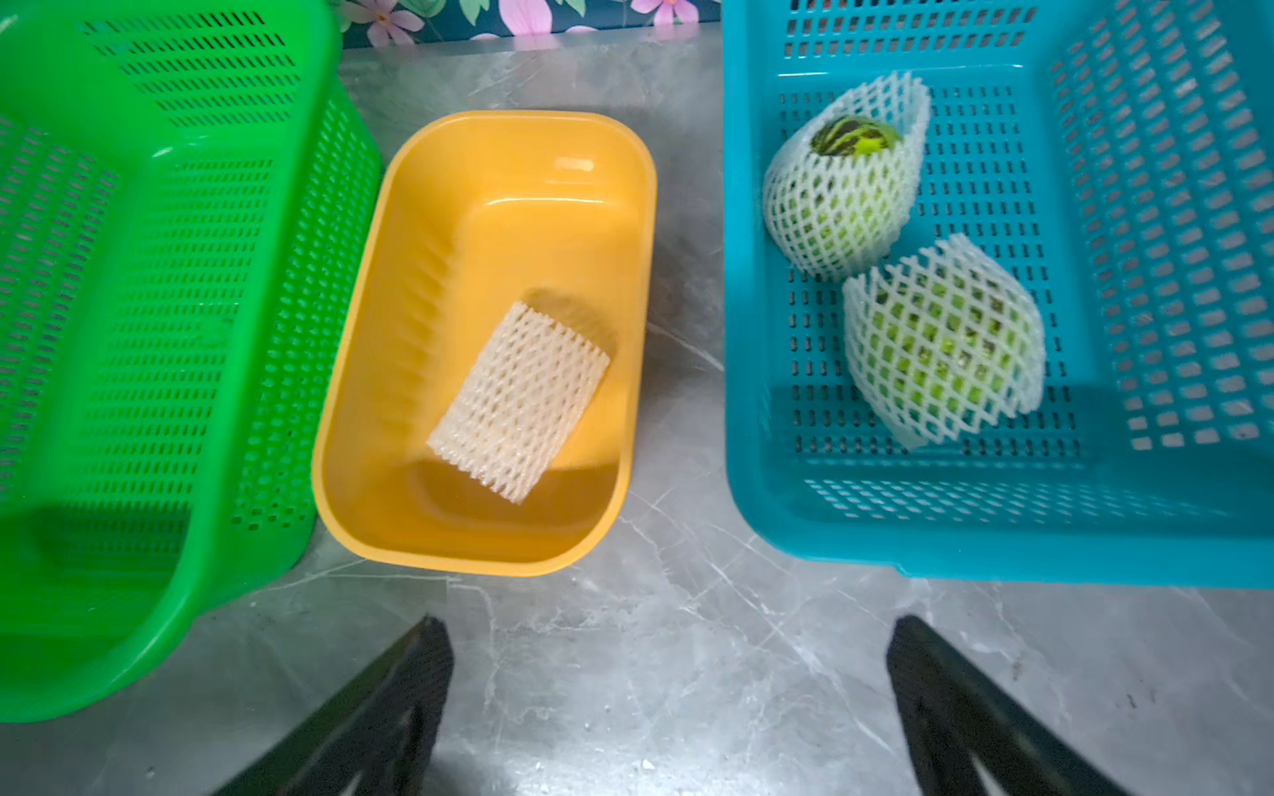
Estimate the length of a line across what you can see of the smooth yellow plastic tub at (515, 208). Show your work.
Physical size ≈ 24.8 cm
Edge pixels: (460, 571), (510, 111)
Size in the image = √((510 - 460)² + (571 - 111)²) = 463 px
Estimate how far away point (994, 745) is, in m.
0.064
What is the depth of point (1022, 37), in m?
0.305
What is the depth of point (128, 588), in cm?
27.3
